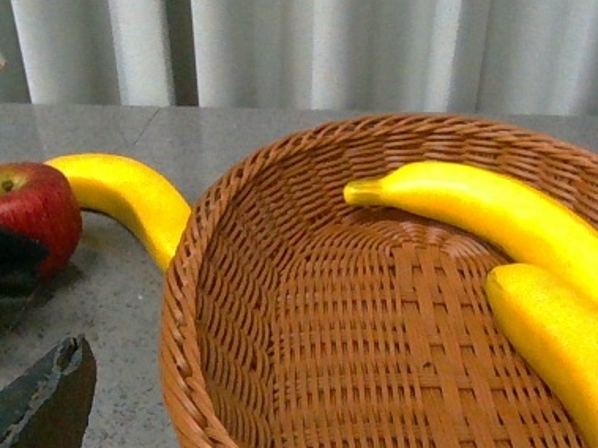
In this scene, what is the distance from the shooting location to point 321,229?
39.8cm

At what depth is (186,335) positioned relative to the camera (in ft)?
0.783

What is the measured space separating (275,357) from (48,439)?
224 millimetres

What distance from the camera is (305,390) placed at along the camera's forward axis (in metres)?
0.287

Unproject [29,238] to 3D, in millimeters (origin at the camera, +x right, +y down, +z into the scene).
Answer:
(-146, 8, 333)

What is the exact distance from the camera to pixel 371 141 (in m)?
0.411

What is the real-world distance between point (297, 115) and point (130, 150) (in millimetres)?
169

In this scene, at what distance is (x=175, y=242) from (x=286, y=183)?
7.6 cm

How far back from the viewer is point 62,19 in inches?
24.05

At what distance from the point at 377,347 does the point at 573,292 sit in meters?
0.095

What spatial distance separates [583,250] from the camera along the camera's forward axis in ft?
1.040

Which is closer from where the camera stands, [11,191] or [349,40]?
[11,191]

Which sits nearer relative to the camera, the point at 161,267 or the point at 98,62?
the point at 161,267

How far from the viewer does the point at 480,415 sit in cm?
27.8

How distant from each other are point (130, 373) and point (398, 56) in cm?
44.9

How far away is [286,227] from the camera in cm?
38.1

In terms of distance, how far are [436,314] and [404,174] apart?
0.330 feet

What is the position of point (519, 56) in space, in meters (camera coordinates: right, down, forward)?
(0.222, -0.169, 0.633)

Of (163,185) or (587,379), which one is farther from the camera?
(163,185)

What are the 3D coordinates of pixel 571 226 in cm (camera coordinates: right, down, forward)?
(14.3, 0.1, 33.4)

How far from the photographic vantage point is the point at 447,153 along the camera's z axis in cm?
41.5

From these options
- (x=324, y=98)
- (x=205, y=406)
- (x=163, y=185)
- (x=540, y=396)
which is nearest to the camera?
(x=205, y=406)

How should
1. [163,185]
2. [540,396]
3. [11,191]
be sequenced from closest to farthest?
[540,396] → [11,191] → [163,185]
